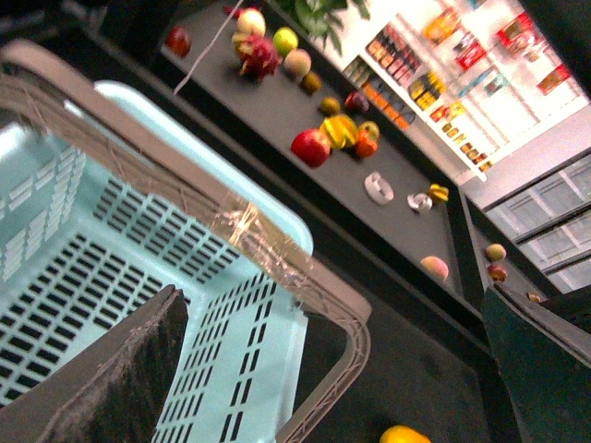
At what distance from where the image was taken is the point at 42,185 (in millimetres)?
310

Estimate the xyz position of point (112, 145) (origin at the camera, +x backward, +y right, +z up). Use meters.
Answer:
(-0.188, -0.094, 0.042)

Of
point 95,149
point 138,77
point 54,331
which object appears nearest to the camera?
point 95,149

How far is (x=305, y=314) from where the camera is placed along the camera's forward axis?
14.61 inches

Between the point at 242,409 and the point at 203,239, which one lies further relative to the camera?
the point at 203,239

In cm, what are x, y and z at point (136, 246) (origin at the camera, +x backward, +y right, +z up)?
(-49.7, -21.5, -2.7)

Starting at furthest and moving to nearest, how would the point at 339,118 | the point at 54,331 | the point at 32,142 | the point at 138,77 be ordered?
1. the point at 339,118
2. the point at 138,77
3. the point at 54,331
4. the point at 32,142

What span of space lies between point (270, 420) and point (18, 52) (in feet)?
0.94

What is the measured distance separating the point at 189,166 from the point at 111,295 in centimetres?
32.4

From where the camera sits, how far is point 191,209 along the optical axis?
200mm

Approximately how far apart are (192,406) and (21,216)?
243 millimetres

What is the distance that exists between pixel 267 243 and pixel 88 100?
120mm

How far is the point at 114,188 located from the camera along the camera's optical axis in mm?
446

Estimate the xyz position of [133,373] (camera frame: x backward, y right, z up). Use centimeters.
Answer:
(-7.4, -3.3, -3.0)

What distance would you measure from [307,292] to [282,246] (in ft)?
0.11

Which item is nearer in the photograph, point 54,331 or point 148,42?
point 54,331

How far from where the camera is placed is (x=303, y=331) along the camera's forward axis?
357mm

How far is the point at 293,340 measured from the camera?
34.4 centimetres

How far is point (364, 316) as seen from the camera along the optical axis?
0.25 metres

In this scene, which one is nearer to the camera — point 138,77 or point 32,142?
point 32,142

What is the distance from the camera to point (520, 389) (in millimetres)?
87

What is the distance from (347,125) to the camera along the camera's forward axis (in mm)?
1141
